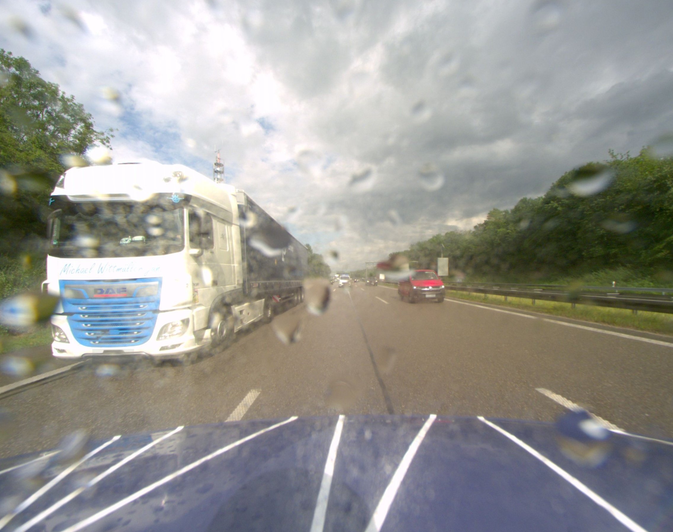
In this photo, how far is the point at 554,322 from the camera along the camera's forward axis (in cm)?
879

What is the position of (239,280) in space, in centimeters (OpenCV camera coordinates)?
(-249, 40, 697)

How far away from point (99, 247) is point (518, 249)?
65.1 meters

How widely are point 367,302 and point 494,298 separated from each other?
7725 millimetres

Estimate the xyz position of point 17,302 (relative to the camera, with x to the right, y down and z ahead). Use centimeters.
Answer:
(-1212, 143, 1045)

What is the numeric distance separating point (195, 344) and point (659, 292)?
3631 cm

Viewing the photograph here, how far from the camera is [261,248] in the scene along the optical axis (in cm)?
893

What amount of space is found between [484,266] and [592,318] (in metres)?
72.5

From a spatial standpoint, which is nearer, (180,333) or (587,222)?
(180,333)

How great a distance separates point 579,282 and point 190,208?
48049 mm

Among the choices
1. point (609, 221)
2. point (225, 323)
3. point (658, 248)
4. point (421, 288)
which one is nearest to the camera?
point (225, 323)

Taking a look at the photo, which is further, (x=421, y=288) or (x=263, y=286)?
(x=421, y=288)

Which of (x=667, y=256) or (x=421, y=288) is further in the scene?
(x=667, y=256)

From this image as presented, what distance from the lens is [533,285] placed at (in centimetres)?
3940

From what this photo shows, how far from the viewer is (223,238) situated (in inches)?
246

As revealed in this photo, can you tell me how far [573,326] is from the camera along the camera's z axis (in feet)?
27.0

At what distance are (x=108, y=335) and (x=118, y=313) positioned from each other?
1.31 ft

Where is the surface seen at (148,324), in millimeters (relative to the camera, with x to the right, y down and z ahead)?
(-3178, 1008, 4575)

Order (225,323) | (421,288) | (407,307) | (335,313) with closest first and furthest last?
(225,323) < (335,313) < (407,307) < (421,288)

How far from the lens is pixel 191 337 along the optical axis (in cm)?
482

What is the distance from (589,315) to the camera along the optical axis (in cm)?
870

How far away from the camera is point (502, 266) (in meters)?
62.5

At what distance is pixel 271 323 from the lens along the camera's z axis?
9648mm
